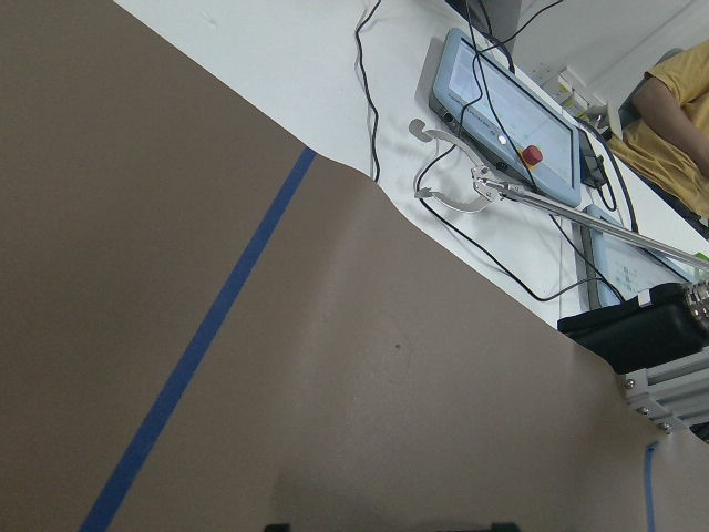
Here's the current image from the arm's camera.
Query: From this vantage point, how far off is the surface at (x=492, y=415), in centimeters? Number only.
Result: 38.4
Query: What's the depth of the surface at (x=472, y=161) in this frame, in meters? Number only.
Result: 0.667
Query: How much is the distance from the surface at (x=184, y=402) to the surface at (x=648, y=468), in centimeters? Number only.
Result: 41.5
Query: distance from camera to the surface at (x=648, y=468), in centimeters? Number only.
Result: 45.9
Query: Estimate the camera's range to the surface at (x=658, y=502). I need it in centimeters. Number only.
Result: 44.7
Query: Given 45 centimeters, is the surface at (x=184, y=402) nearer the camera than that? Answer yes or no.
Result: Yes.
